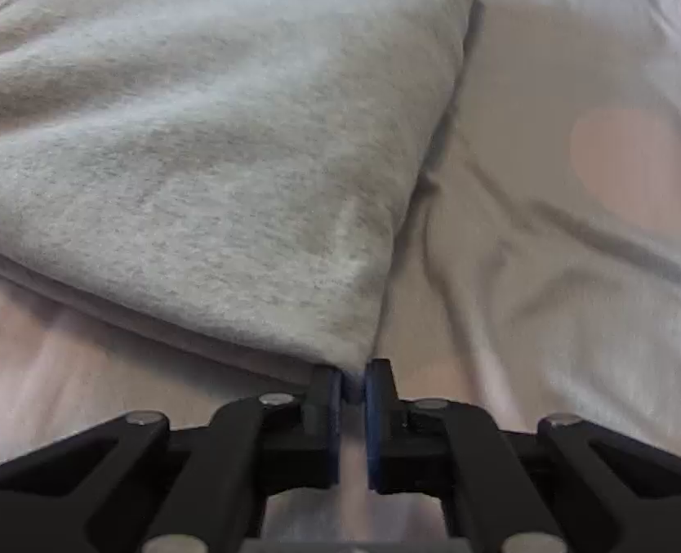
Pixel <3, 209> sits 6.1 inches from the camera.
The distance from the camera to pixel <158, 283> is 5.8 inches.
The range from the camera to pixel <554, 0> is 12.1 inches.
